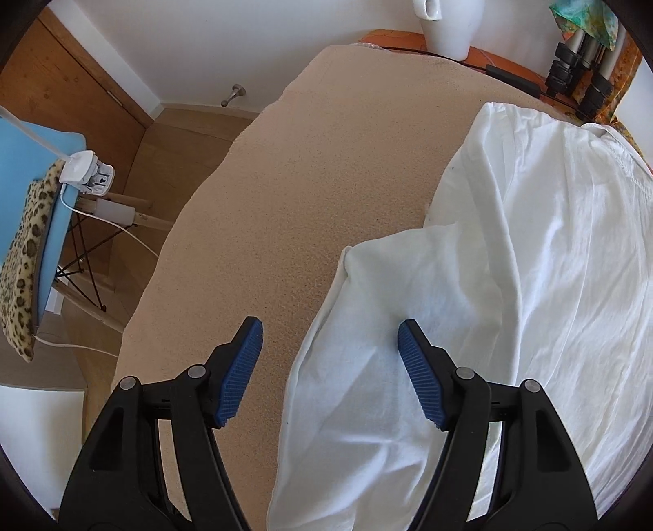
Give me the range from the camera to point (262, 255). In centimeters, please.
16
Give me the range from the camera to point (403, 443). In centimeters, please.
11
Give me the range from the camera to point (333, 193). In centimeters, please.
16
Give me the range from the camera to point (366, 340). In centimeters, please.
12
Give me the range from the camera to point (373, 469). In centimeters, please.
10
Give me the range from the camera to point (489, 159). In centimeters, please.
14
